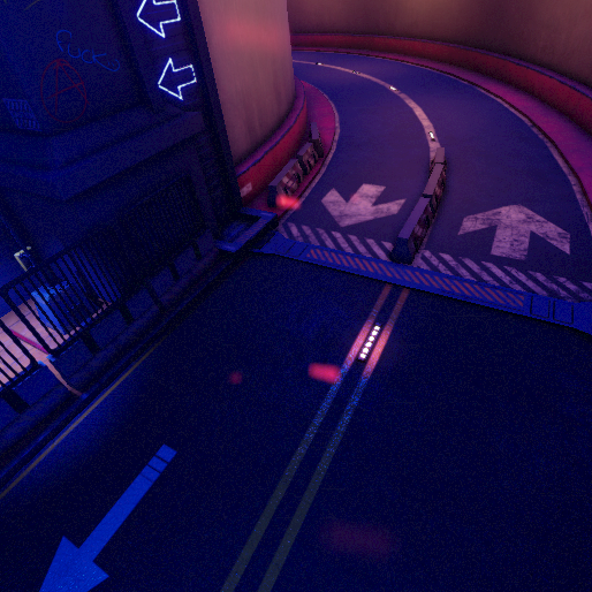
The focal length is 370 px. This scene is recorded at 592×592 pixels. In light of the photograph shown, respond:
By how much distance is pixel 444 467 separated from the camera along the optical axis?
6.45 m

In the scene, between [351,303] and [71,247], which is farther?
[351,303]

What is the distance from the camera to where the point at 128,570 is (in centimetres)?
592

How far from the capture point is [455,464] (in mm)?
6455

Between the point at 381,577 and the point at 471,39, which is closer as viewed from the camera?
the point at 381,577

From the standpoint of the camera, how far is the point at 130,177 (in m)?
8.94

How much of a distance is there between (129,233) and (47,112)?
2812mm

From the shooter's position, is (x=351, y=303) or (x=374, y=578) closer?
(x=374, y=578)

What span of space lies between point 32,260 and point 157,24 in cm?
651

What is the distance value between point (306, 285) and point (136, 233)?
4.56 meters

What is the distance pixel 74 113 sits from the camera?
784 centimetres

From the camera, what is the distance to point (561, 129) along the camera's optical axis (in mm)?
16325

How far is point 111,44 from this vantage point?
806cm

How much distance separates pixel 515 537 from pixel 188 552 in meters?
4.96

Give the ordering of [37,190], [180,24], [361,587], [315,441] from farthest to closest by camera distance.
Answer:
[180,24], [37,190], [315,441], [361,587]

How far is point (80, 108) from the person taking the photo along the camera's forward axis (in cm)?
790

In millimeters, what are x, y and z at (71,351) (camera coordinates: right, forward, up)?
(-4712, 7967, -1152)

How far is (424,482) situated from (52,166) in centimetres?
921

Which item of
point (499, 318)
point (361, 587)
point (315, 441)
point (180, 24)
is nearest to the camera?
point (361, 587)

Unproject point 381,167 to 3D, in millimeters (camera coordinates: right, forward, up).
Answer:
(3750, 15645, 5617)

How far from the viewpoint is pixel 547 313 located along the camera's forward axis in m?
8.55

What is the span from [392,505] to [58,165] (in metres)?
8.92

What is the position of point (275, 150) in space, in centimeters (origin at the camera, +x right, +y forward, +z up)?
(-84, 1531, 621)
